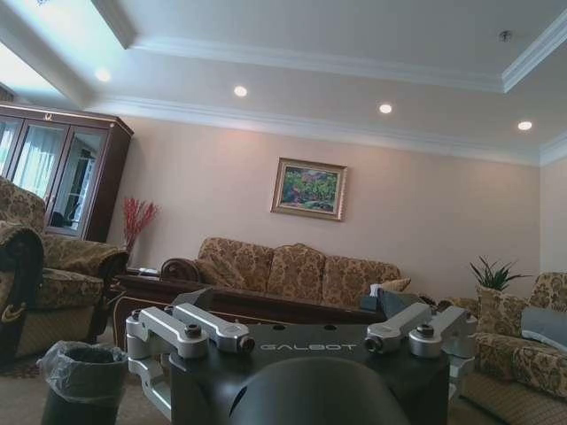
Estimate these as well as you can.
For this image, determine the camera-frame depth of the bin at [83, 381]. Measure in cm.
About 101.3 cm
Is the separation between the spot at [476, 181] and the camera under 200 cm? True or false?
False
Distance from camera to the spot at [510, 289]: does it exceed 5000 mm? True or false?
False
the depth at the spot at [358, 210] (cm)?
About 376.5 cm
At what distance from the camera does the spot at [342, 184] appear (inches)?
About 149.9 in
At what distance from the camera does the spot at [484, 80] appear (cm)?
About 296.9 cm
